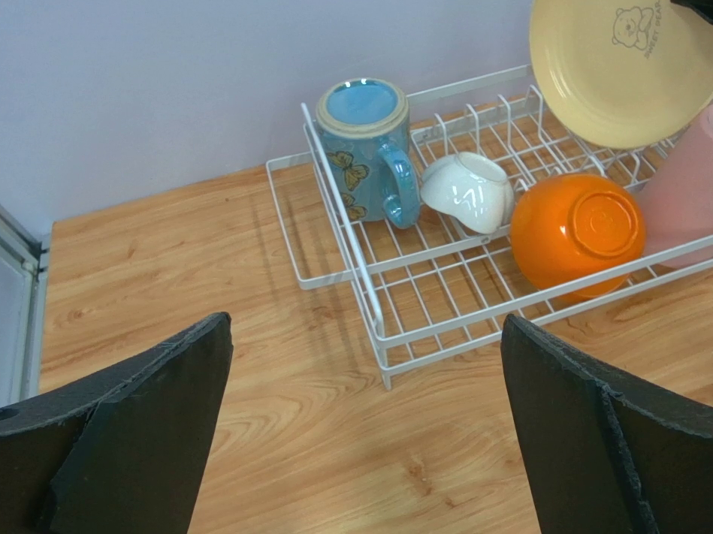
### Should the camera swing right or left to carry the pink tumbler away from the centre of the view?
Left

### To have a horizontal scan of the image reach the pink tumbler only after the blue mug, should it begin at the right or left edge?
Left

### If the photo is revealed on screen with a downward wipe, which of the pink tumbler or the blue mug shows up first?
The blue mug

